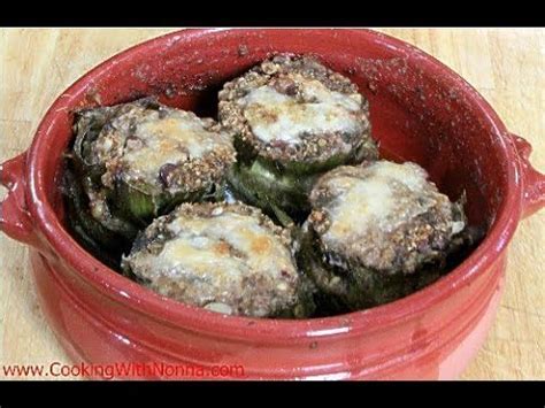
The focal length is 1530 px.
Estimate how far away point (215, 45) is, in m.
0.794
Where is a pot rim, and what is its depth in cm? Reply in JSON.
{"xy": [274, 325], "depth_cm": 64.2}
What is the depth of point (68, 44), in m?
0.965
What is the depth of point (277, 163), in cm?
75.2
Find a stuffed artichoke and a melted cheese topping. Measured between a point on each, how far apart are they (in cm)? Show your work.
Stuffed artichoke: pixel (221, 262), depth: about 69.2 cm
Melted cheese topping: pixel (223, 248), depth: about 69.9 cm
Gap in the image plane: about 0.6 cm
Depth gap = 69.9 - 69.2 = 0.7 cm
Distance = sqrt(gap in the image plane^2 + depth gap^2) = sqrt(0.6^2 + 0.7^2) = 0.9 cm
